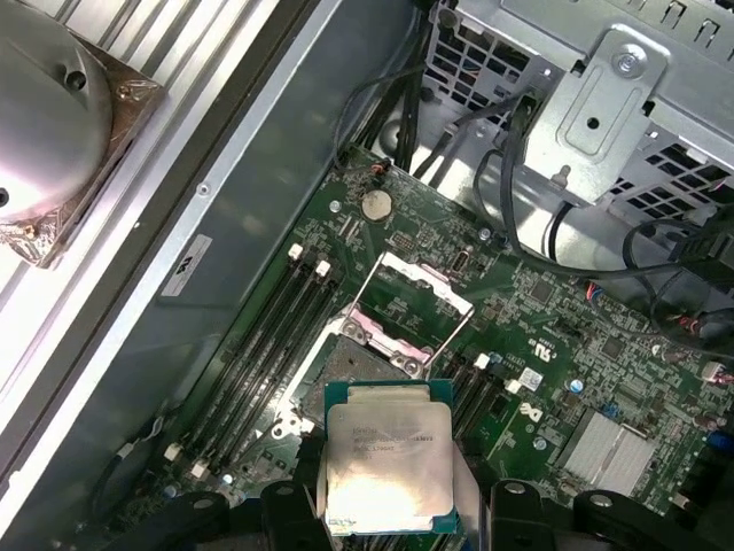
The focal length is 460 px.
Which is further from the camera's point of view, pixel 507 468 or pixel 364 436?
pixel 507 468

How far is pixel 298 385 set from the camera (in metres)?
0.296

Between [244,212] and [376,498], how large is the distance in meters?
0.138

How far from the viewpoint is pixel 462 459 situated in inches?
5.43

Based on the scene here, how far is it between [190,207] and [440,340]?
19.1 cm

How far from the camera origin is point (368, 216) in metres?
0.299

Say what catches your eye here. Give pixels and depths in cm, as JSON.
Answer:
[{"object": "cpu", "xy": [384, 455], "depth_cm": 15.4}]

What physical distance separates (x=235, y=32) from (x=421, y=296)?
0.787 feet

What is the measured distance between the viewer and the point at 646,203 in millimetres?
295

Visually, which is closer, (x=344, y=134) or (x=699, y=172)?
(x=699, y=172)

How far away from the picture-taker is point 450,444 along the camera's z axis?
155 mm

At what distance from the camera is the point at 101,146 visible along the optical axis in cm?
31.8

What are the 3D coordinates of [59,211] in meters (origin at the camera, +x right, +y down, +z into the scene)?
(-0.217, -0.049, 0.321)

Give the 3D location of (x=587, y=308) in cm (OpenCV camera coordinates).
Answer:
(14.7, 1.8, 29.8)

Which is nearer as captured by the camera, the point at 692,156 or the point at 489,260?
the point at 692,156

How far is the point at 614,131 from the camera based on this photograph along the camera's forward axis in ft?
0.728

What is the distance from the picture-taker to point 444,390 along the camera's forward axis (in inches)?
6.57

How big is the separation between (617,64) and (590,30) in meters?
0.022
